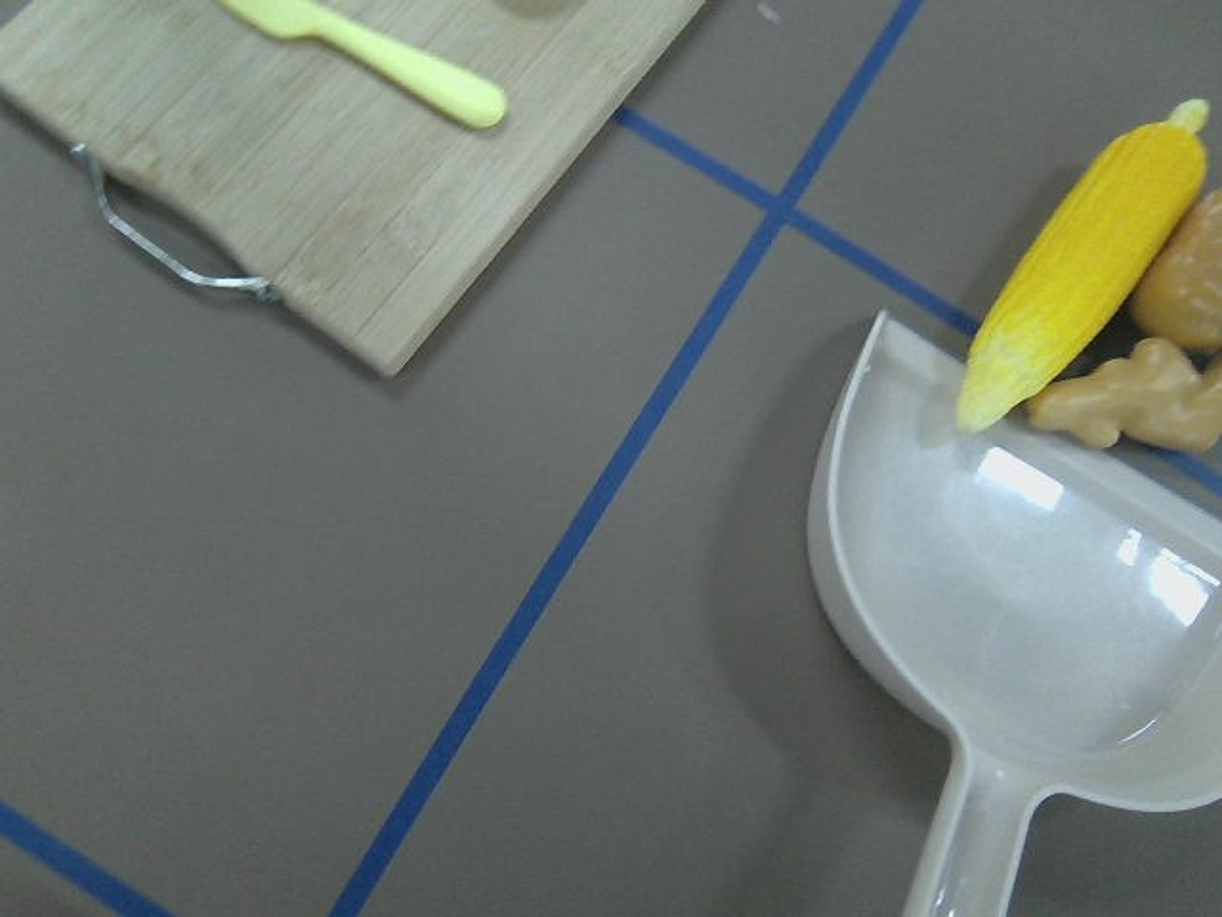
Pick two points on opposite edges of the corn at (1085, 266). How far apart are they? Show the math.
Actual size ≈ 4.8 cm
Opposite edges: (1039, 233), (1126, 295)
Size in pixels = √((1126 - 1039)² + (295 - 233)²) = 107 px
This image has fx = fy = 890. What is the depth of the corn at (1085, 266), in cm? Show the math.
Distance from the camera = focal length · actual size / size in pixels = 890 · 4.8 / 107 = 39.9 cm
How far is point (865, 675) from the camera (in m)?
0.394
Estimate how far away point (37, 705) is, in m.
0.356
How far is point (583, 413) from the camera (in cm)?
40.7
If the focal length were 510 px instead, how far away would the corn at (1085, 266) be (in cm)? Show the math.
Distance from the camera = focal length · actual size / size in pixels = 510 · 4.8 / 107 = 22.9 cm
